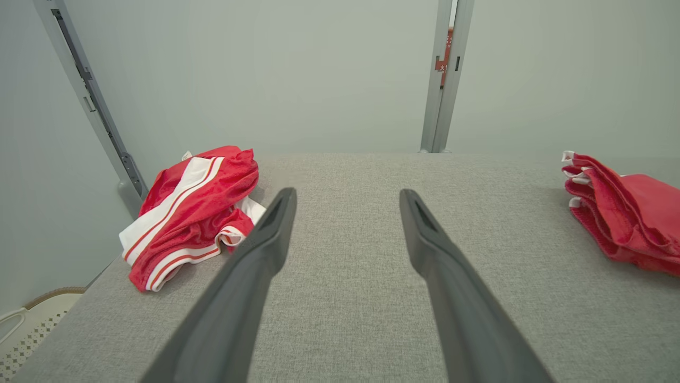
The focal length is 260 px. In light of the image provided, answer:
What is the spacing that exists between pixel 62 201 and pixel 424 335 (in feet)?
2.384

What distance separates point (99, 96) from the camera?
0.752 meters

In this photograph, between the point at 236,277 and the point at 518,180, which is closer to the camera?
the point at 236,277

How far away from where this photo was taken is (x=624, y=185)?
0.241m

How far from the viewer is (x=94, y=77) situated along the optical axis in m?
0.725

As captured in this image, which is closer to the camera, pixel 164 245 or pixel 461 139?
pixel 164 245

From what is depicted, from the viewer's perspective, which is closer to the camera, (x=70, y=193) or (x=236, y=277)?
(x=236, y=277)

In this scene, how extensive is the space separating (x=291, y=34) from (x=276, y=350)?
0.683 metres

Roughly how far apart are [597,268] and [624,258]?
0.081ft

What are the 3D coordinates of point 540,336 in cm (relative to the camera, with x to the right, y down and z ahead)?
(15.6, 11.9, 19.5)

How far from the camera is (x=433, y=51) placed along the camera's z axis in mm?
652

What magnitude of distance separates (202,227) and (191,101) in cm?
63.2

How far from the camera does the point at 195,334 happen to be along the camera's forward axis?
0.053 metres

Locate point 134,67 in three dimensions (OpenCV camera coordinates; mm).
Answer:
(-582, -327, 708)

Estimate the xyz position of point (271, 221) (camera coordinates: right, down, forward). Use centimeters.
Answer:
(-2.3, 1.3, 8.7)

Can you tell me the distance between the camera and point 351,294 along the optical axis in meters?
0.231

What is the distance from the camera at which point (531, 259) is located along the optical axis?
9.92 inches

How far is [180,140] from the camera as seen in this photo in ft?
2.685

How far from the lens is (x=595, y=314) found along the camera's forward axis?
0.671ft

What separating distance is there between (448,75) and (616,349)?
65.3 cm

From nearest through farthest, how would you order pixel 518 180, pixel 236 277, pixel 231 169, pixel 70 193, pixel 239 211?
pixel 236 277 → pixel 239 211 → pixel 231 169 → pixel 518 180 → pixel 70 193

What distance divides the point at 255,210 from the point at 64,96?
0.551 m

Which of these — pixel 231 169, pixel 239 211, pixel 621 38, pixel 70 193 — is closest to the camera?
pixel 239 211
